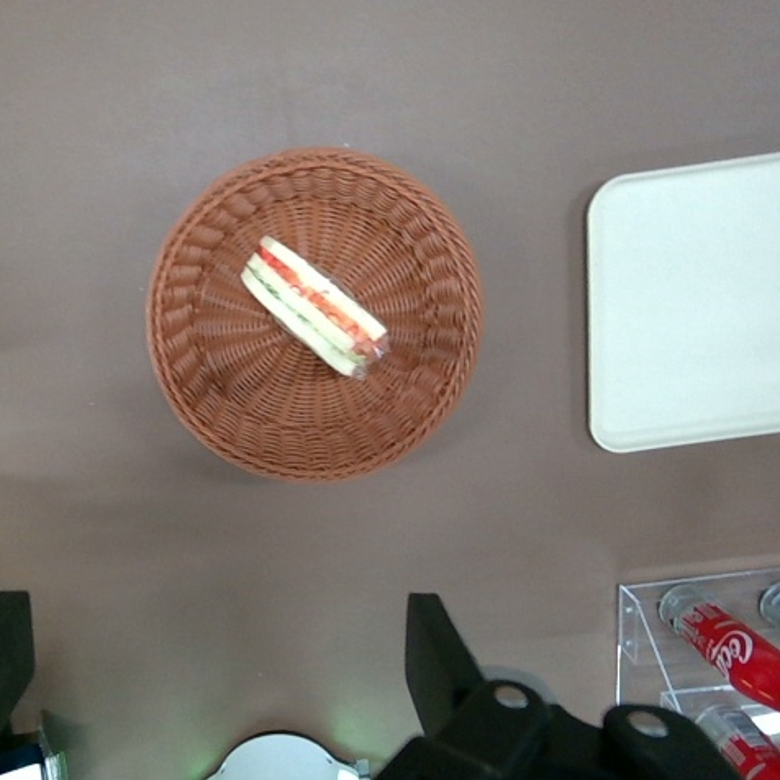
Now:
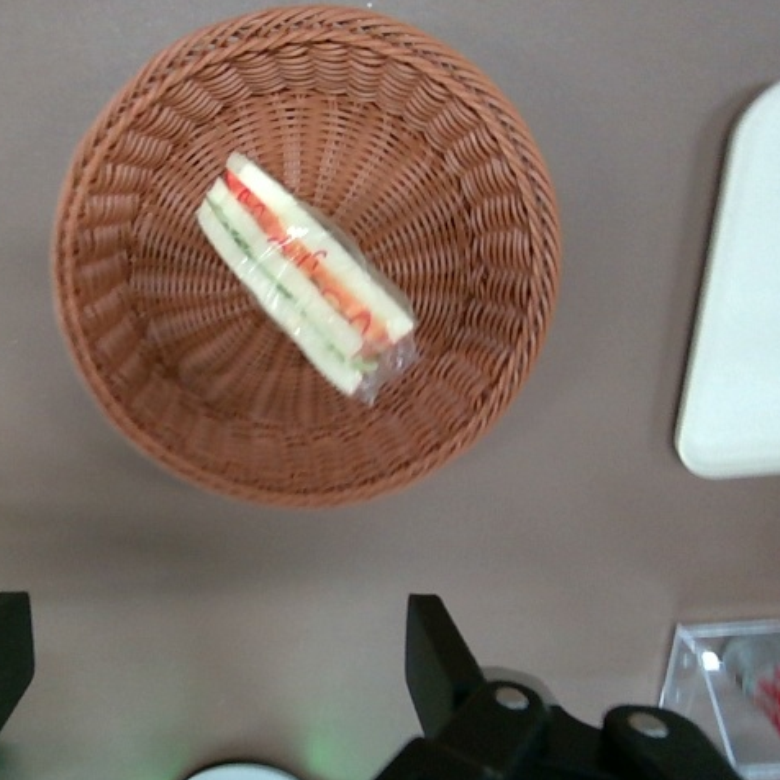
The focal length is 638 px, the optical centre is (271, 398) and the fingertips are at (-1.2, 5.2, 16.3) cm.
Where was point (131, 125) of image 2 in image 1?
[201, 221]
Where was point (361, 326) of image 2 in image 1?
[352, 333]
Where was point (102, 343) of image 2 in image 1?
[177, 365]
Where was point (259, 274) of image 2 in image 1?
[285, 309]
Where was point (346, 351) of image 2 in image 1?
[344, 348]
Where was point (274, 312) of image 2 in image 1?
[296, 331]
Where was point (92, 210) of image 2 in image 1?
[173, 275]
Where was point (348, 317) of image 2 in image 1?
[344, 328]
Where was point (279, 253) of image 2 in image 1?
[297, 294]
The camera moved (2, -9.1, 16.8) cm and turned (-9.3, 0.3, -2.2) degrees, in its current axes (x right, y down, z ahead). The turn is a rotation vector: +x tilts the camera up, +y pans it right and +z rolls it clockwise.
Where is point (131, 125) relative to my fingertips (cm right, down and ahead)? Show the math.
In image 1: (201, 221)
Lens distortion: small
With the camera's turn undone = (201, 221) rotated by (9.3, -0.3, 2.2) degrees = (203, 100)
Parallax in x = 203 - 131 = 72 px
Pixels from centre = 203 - 271 = -68 px
Depth = (focal length * move right - pixels from centre * move ahead) / parallax = (638 * 2 - (-68) * 16.8) / 72 = (1276 - (-1142.4)) / 72 = 2418.4 / 72 = 33.6 cm
Right of the camera = (x - centre x) * depth / focal length = (131 - 271) * 33.6 / 638 = -7.4 cm
Down from the camera = (y - centre y) * depth / focal length = (125 - 398) * 33.6 / 638 = -14.4 cm
From the fingertips = (right, down, depth) - fingertips = (-7.4, -14.4, 33.6) - (-1.2, 5.2, 16.3) = (-6.2, -19.6, 17.3) cm
Would closing now pinch that exact spot? no
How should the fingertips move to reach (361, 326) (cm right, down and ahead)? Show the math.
In image 1: (352, 333)
Lens distortion: small
With the camera's turn undone = (352, 333) rotated by (9.3, -0.3, 2.2) degrees = (356, 229)
Parallax in y = 229 - 326 = -97 px
Pixels from centre = 229 - 398 = -169 px
Depth = (focal length * move down - pixels from centre * move ahead) / parallax = (638 * (-9.1) - (-169) * 16.8) / (-97) = (-5805.8 - (-2839.2)) / (-97) = -2966.6 / (-97) = 30.6 cm
Right of the camera = (x - centre x) * depth / focal length = (361 - 271) * 30.6 / 638 = 4.3 cm
Down from the camera = (y - centre y) * depth / focal length = (326 - 398) * 30.6 / 638 = -3.5 cm
From the fingertips = (right, down, depth) - fingertips = (4.3, -3.5, 30.6) - (-1.2, 5.2, 16.3) = (5.5, -8.7, 14.3) cm
Would closing now pinch that exact spot? no
